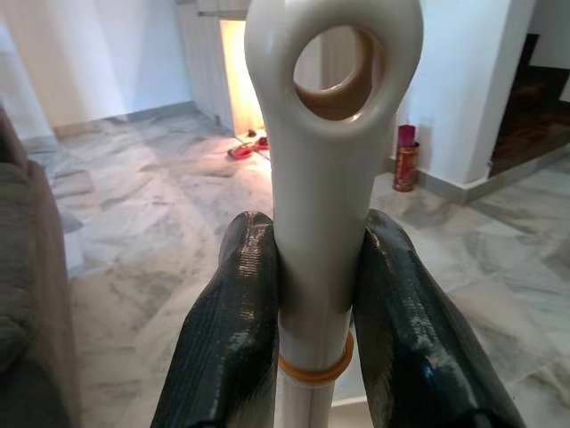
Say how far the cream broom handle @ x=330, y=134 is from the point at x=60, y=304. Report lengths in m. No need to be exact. 0.96 meters
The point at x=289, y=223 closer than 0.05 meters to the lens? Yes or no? no
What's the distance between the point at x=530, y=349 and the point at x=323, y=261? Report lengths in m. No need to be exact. 1.14 meters
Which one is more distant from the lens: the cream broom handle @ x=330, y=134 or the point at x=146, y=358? the point at x=146, y=358
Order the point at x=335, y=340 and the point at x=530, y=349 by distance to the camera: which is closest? the point at x=335, y=340
